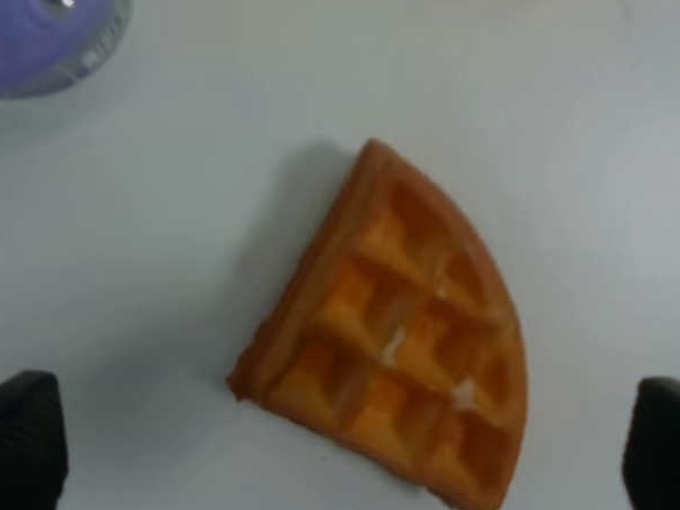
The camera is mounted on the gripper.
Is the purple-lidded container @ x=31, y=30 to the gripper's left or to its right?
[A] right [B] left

[B] left

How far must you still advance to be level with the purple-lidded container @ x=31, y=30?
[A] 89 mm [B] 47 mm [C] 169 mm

[B] 47 mm

